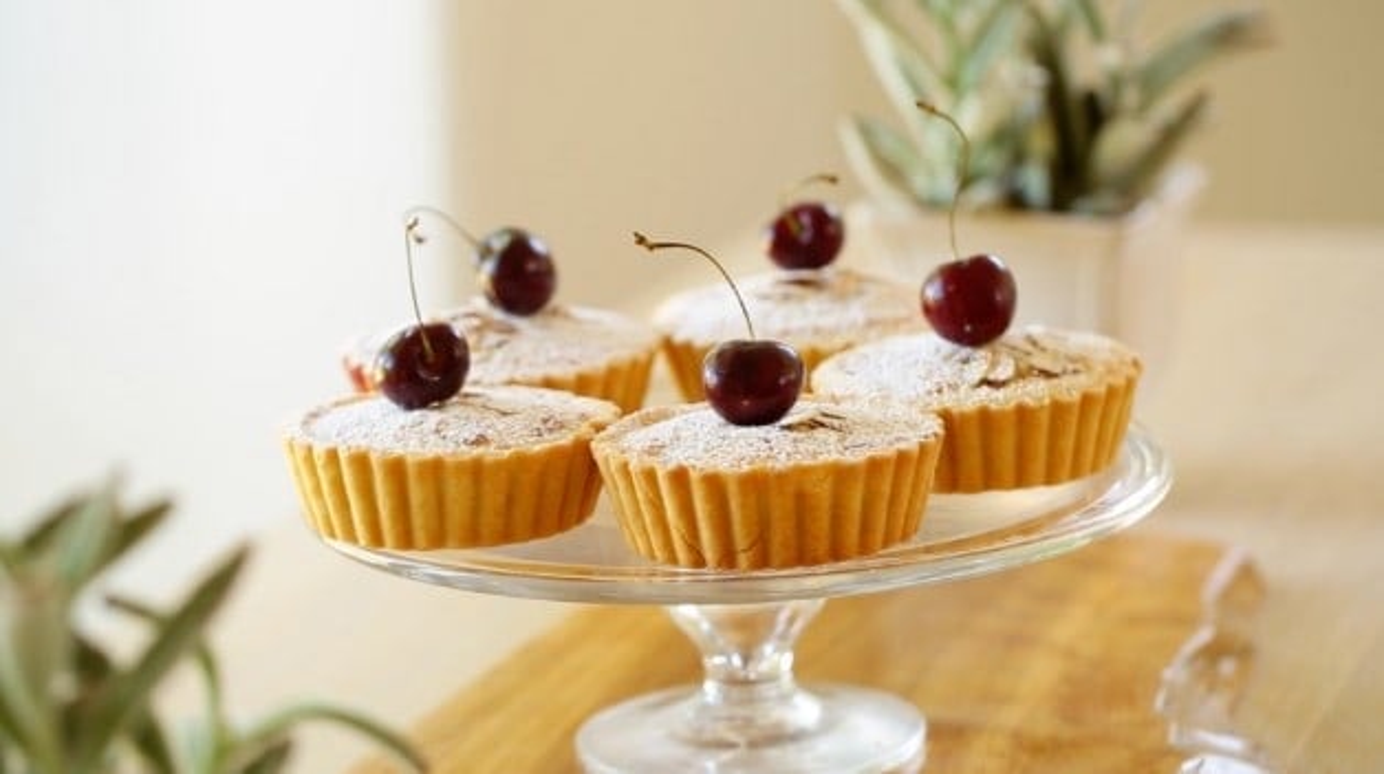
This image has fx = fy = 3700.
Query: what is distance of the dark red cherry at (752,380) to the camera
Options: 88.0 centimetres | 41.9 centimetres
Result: 88.0 centimetres
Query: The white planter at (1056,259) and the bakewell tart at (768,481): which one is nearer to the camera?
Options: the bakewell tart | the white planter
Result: the bakewell tart
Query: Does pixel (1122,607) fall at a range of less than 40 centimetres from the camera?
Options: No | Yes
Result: No
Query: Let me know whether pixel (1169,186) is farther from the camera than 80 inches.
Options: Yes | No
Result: No
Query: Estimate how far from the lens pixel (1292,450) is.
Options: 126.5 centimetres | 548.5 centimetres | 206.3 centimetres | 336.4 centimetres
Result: 126.5 centimetres
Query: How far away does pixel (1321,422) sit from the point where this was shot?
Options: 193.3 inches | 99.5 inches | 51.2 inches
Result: 51.2 inches
